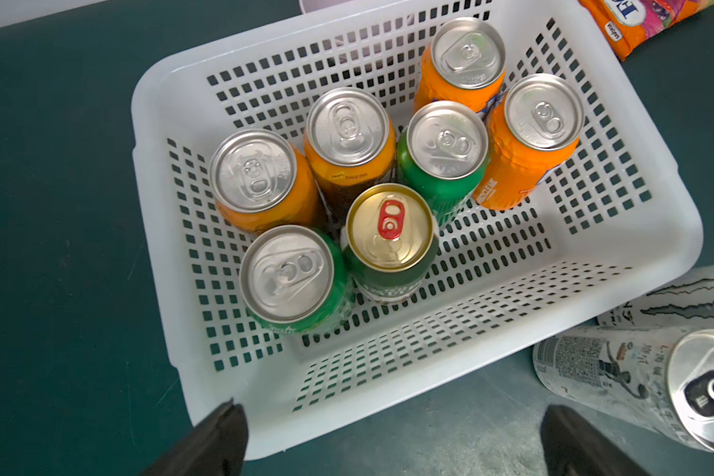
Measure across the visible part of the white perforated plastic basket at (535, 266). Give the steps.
Actual size ≈ 35.1 cm
Edges: (155, 282), (633, 89)
Size in the image = √((633 - 155)² + (282 - 89)²) = 515 px
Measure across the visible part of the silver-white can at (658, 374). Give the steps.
Actual size ≈ 5.2 cm
Edges: (646, 427), (669, 327)
Size in the image = √((669 - 646)² + (427 - 327)²) = 103 px
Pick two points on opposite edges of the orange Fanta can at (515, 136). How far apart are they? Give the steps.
Actual size ≈ 5.5 cm
Edges: (491, 112), (549, 169)
Size in the image = √((549 - 491)² + (169 - 112)²) = 81 px
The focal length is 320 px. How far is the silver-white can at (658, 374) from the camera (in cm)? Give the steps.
Distance = focal length × actual size / size in the image = 320 × 5.2 / 103 = 16.2 cm
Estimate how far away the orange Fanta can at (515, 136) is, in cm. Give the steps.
Distance = focal length × actual size / size in the image = 320 × 5.5 / 81 = 21.7 cm
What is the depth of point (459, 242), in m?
0.31
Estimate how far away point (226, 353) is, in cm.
20.8
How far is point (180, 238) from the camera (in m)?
0.21
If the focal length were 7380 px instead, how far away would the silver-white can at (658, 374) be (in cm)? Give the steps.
Distance = focal length × actual size / size in the image = 7380 × 5.2 / 103 = 372.6 cm
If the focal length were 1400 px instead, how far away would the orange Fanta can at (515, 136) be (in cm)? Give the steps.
Distance = focal length × actual size / size in the image = 1400 × 5.5 / 81 = 95.1 cm
